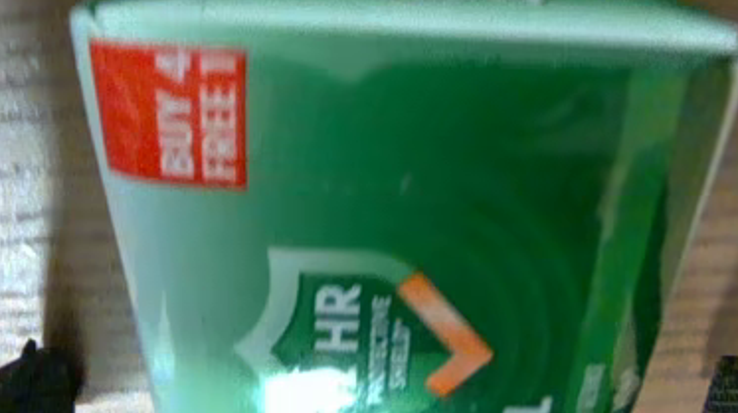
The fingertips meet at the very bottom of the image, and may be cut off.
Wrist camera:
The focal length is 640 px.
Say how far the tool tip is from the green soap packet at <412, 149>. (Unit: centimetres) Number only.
5.5
